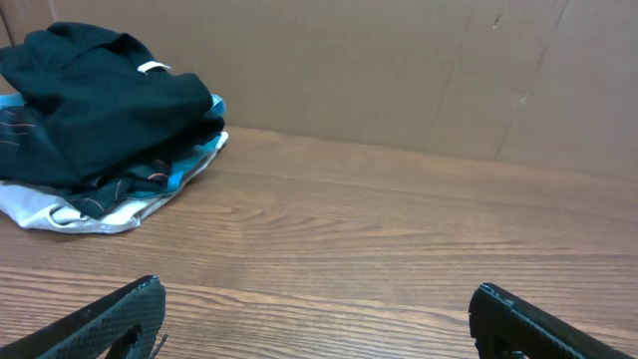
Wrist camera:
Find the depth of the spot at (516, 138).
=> ~61.3 centimeters
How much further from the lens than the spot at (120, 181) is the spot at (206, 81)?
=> ~24.9 centimeters
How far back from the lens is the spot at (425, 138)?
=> ~61.7 centimeters
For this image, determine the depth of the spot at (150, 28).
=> ~52.6 centimeters
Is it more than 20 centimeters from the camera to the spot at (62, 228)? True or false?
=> True
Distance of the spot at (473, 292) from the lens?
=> ~33.0 centimeters
